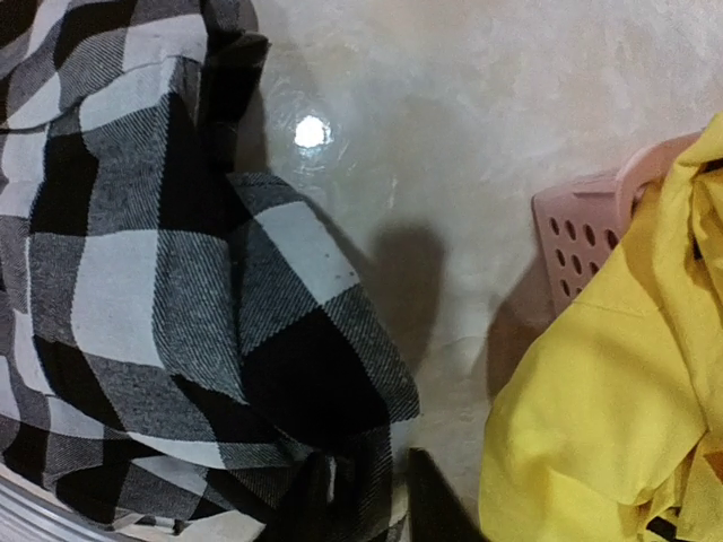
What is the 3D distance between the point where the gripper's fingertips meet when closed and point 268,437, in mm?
30

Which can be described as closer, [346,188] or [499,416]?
[499,416]

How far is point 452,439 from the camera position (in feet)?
0.663

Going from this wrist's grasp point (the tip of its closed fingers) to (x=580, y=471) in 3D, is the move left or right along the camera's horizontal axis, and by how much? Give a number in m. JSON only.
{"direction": "right", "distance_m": 0.073}

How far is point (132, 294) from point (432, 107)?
5.83 inches

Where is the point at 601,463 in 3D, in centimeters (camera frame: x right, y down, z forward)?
(7.8, 6.3, 9.8)

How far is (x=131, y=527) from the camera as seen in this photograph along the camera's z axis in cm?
21.6

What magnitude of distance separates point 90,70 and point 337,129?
11.1 cm

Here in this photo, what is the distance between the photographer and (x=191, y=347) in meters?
0.094

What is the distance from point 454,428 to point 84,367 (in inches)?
7.23

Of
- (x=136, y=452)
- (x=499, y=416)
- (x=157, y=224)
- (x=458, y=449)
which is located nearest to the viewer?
(x=157, y=224)

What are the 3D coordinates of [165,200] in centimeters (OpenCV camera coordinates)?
(-5.5, -1.9, 9.6)

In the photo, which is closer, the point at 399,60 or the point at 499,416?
the point at 499,416

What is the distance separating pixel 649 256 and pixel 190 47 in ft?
0.508

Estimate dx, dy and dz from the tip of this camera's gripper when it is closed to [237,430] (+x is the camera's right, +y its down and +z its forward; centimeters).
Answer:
(-3.8, -0.6, 0.8)

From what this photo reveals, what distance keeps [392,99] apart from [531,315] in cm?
13.0

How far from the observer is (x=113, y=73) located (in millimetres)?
106

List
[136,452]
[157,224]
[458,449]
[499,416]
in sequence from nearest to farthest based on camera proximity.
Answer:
[157,224] < [499,416] < [136,452] < [458,449]

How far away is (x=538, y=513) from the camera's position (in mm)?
117

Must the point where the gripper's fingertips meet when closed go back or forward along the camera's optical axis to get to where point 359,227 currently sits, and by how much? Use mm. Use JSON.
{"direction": "forward", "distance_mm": 86}

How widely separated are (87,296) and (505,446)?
0.149 meters

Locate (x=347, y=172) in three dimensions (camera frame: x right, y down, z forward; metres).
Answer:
(-0.007, -0.045, 0.175)

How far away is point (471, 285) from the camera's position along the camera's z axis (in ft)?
0.609

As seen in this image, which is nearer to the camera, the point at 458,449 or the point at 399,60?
the point at 399,60

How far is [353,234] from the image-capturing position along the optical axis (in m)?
0.180

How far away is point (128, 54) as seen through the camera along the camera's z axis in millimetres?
104

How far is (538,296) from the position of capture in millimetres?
187
